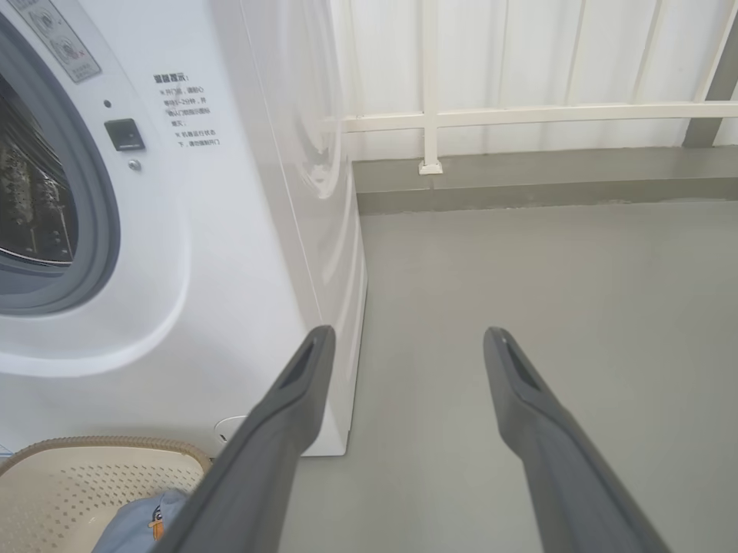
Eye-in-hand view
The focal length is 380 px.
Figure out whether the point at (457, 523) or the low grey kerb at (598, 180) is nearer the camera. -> It looks like the point at (457, 523) is nearer.
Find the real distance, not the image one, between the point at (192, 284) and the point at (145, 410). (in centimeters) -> That's roughly 23.1 cm.
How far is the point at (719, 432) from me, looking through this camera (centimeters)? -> Looks like 48.7 cm.
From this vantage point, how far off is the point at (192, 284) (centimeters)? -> The camera is 34.5 cm from the point at (192, 284).
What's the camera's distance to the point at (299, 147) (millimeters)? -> Looks like 383 mm.
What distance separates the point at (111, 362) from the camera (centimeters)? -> It's roughly 42.5 cm from the lens.
